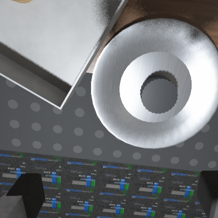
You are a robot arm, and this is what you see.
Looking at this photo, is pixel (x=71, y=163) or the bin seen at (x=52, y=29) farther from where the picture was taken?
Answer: pixel (x=71, y=163)
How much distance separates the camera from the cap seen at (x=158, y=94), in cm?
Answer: 30.2 cm
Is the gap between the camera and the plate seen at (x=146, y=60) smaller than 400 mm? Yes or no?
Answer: yes
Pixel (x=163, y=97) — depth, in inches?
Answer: 11.9 in
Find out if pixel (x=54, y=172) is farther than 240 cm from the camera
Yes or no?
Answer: no
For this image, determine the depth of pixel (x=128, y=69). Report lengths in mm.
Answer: 318 mm
